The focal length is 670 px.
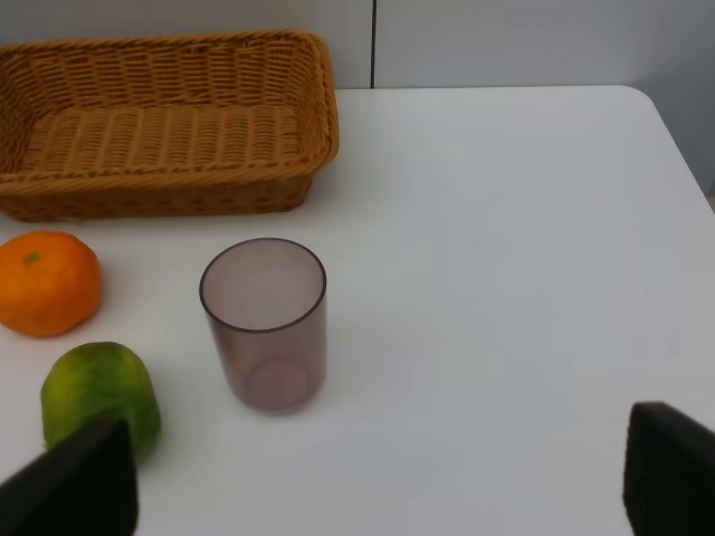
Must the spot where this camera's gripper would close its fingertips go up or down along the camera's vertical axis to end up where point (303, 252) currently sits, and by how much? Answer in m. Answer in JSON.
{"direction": "up", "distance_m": 0.042}

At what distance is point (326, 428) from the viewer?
16.48 inches

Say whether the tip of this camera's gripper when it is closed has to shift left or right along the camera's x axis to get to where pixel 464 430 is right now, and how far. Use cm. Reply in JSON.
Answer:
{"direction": "right", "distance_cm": 6.3}

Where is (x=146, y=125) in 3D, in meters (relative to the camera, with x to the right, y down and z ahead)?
(-0.198, -0.140, 0.644)

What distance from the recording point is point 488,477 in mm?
396

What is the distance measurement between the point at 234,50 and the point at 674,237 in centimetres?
41.4

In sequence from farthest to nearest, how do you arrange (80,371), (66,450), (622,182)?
(622,182) > (80,371) > (66,450)

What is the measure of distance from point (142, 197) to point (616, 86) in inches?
19.30

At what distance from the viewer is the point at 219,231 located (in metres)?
0.544

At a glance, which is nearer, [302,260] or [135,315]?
[302,260]

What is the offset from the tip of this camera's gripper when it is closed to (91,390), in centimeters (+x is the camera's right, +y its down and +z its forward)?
(-14.8, 3.3, 24.9)

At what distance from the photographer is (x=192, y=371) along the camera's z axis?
0.448 metres

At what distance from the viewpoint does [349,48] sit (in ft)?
2.174

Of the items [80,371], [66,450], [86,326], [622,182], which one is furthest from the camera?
[622,182]

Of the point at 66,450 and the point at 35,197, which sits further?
the point at 35,197

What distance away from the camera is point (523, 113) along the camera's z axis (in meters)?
0.668

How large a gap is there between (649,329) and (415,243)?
7.12 inches

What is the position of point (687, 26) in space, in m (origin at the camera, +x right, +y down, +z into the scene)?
(0.321, -0.238, 0.655)

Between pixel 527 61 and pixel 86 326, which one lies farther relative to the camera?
pixel 527 61

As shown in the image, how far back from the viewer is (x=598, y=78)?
69.7cm

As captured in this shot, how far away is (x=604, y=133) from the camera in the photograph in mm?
643

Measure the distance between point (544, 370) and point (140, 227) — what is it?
12.99 inches

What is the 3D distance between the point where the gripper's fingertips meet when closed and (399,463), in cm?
29.5

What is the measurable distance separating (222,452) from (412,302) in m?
0.172

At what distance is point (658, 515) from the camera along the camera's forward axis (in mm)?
108

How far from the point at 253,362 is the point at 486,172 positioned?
0.322 m

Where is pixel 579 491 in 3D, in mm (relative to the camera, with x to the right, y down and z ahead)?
(129, 126, 390)
